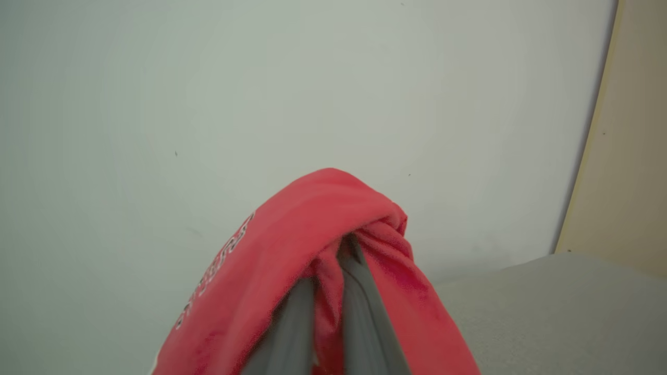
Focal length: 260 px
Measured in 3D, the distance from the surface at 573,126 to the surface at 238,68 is 111.3 centimetres.
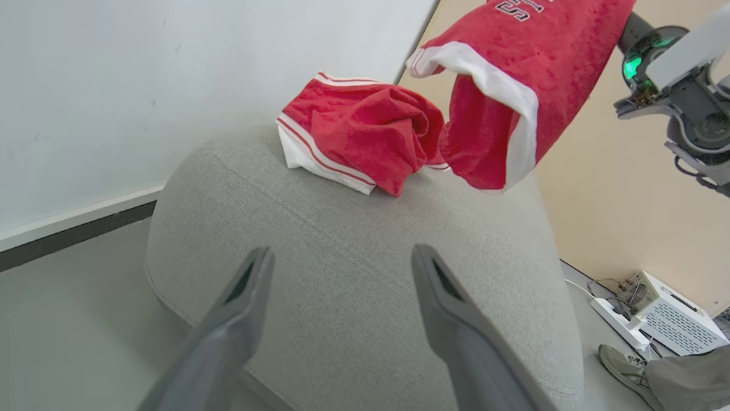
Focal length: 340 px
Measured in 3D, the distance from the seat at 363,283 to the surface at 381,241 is 5.1 centimetres.
